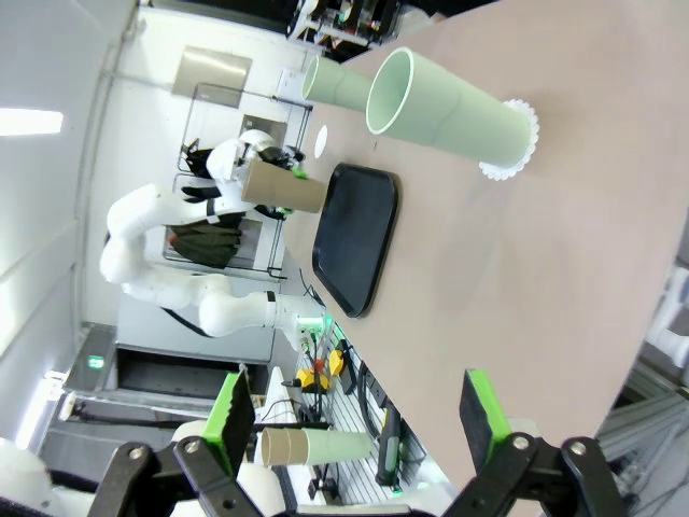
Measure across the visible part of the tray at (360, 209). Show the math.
True size ≈ 26.4 cm
Opposite edges: (337, 301), (370, 170)
Size in pixels = √((370 - 337)² + (301 - 170)²) = 135 px
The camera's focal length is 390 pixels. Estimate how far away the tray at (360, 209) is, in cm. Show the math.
Depth = focal length · true size / size in pixels = 390 · 26.4 / 135 = 76.3 cm
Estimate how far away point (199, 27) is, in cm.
372.7
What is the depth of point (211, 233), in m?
4.243
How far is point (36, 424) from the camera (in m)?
2.466
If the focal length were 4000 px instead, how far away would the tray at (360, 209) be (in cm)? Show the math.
Depth = focal length · true size / size in pixels = 4000 · 26.4 / 135 = 782.2 cm
